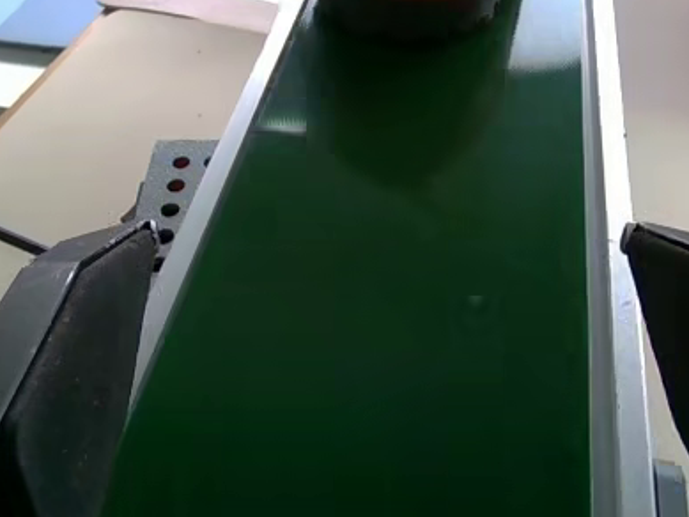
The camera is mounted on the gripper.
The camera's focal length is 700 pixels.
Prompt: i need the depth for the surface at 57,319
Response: Estimated at 7.0 cm.

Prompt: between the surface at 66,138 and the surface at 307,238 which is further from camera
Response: It would be the surface at 66,138.

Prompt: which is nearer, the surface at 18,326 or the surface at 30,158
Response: the surface at 18,326

